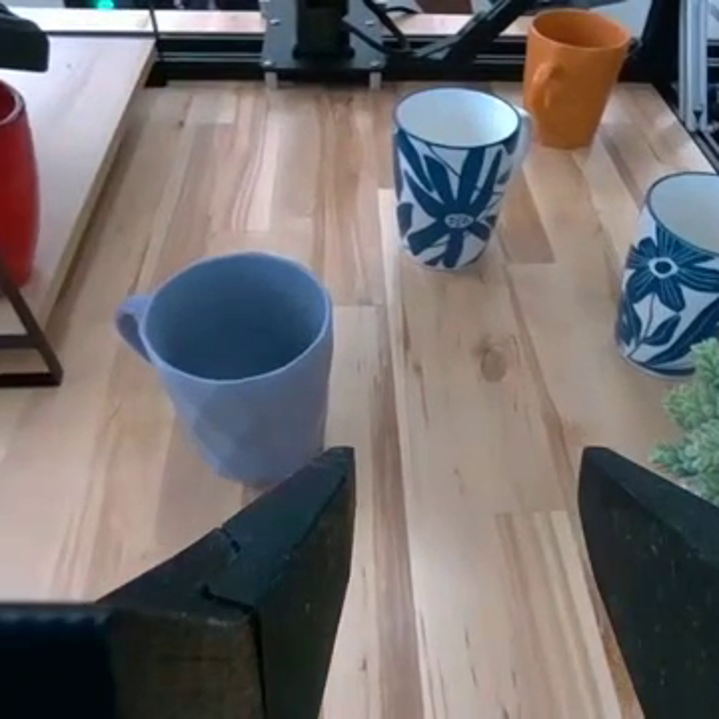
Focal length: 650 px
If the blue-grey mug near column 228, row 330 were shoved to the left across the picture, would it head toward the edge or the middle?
The edge.

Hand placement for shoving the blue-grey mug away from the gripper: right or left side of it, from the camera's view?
Right.

